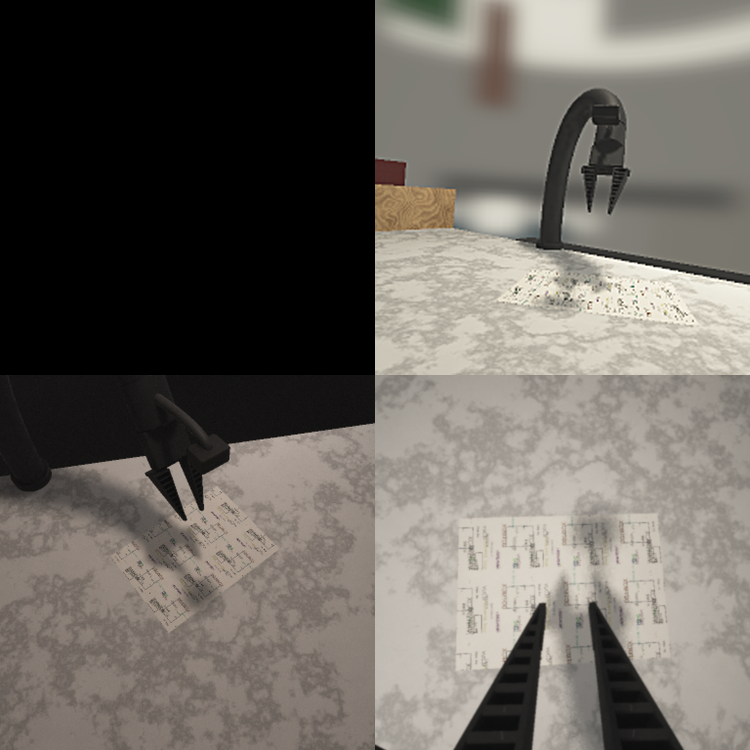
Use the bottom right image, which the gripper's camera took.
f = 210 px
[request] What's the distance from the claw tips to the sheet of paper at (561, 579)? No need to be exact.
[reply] It's 14 cm.
